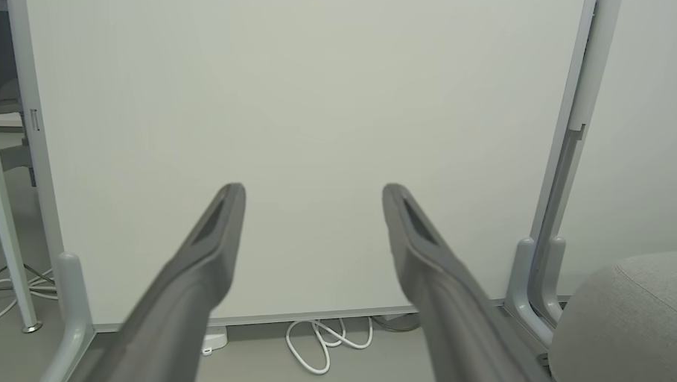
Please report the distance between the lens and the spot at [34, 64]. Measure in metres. approx. 0.549m
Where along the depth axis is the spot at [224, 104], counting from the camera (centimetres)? approx. 62.6cm
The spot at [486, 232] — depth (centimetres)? approx. 82.6cm
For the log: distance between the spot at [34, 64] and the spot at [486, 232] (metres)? approx. 0.917m
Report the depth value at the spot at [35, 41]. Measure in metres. approx. 0.537m
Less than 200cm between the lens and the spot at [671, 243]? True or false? true
